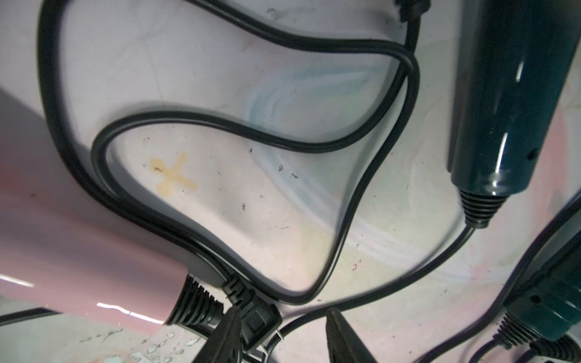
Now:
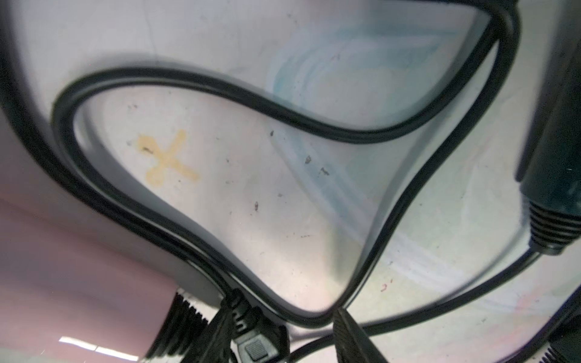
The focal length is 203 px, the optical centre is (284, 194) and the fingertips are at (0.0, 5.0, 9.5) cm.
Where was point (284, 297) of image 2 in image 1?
[273, 279]
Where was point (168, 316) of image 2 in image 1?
[182, 293]
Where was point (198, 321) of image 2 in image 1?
[206, 297]
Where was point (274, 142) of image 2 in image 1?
[253, 156]
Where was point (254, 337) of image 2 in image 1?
[252, 310]
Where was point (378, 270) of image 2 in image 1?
[346, 252]
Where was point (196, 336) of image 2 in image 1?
[206, 310]
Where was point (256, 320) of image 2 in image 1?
[251, 298]
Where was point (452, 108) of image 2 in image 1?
[387, 121]
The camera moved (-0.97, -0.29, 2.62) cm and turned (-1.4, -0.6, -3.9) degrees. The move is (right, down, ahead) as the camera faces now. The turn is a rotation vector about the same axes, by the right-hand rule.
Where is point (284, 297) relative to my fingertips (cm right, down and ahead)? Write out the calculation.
Match in image 1: (273, 279)
Lens distortion: small
Without the rotation = (273, 279) rotated by (1.4, 0.6, 3.9) degrees = (270, 272)
Disparity in y = 272 - 297 = -25 px
Pixels from centre = 272 - 194 = 78 px
Depth = (focal length × move down - pixels from centre × move ahead) / disparity = (203 × (-0.29) - 78 × 2.62) / (-25) = (-58.87 - 204.36) / (-25) = -263.23 / (-25) = 10.5 cm
Right of the camera ≈ 0.1 cm
Down from the camera ≈ 4.9 cm
From the fingertips = (right, down, depth) - fingertips = (0.1, 4.9, 10.5) - (0.0, 5.0, 9.5) = (0.1, -0.1, 1.0) cm
Would closing now pinch that exact spot? maybe
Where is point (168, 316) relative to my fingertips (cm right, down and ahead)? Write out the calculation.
Match in image 1: (182, 293)
Lens distortion: small
Without the rotation = (182, 293) rotated by (1.4, 0.6, 3.9) degrees = (180, 279)
Disparity in y = 279 - 316 = -37 px
Pixels from centre = 279 - 194 = 85 px
Depth = (focal length × move down - pixels from centre × move ahead) / disparity = (203 × (-0.29) - 85 × 2.62) / (-37) = (-58.87 - 222.7) / (-37) = -281.57 / (-37) = 7.6 cm
Right of the camera ≈ -4.3 cm
Down from the camera ≈ 4.3 cm
From the fingertips = (right, down, depth) - fingertips = (-4.3, 4.3, 7.6) - (0.0, 5.0, 9.5) = (-4.3, -0.7, -1.9) cm
Would closing now pinch that exact spot? maybe
